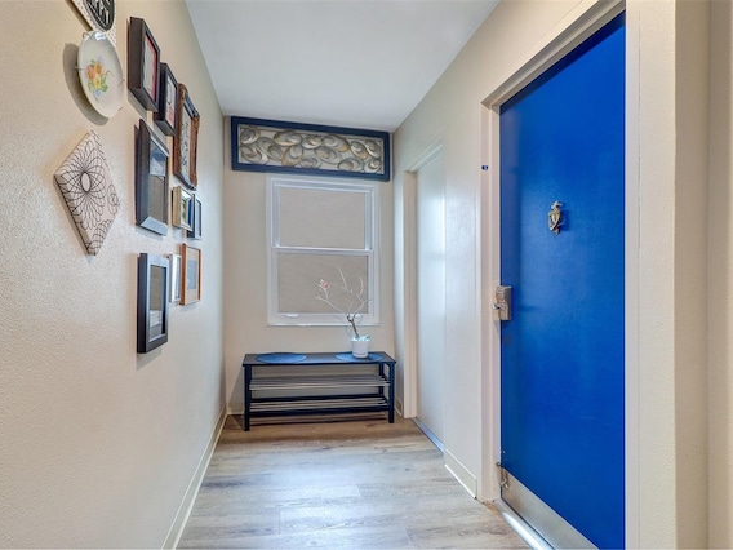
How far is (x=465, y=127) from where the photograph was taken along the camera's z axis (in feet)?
7.23

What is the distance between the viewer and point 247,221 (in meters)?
3.48

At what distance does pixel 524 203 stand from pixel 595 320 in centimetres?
66

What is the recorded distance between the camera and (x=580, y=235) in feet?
4.86

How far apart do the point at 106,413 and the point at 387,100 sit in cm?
264

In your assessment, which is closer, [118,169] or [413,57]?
[118,169]

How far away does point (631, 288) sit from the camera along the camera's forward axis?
1.15 meters

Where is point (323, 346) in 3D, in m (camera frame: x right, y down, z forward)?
(-0.37, 0.63, 3.58)

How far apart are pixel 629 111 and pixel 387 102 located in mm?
2111

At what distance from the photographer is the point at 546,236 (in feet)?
5.49

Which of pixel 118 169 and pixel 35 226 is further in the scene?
pixel 118 169

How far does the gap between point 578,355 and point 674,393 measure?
0.47 meters

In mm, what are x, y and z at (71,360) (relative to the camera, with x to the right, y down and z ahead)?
(-646, 189, 918)

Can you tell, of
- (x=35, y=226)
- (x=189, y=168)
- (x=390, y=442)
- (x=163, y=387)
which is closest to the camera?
(x=35, y=226)

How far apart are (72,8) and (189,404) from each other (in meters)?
1.66

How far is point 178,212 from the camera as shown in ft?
5.78

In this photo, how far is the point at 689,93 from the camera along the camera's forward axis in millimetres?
1017

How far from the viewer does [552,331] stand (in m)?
1.63

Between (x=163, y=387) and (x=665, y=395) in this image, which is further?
(x=163, y=387)

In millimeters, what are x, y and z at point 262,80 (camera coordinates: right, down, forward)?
(-690, -1299, 2734)

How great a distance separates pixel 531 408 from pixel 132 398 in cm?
157

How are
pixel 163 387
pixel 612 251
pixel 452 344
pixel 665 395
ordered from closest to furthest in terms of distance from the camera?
pixel 665 395
pixel 612 251
pixel 163 387
pixel 452 344

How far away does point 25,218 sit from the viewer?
0.75 m
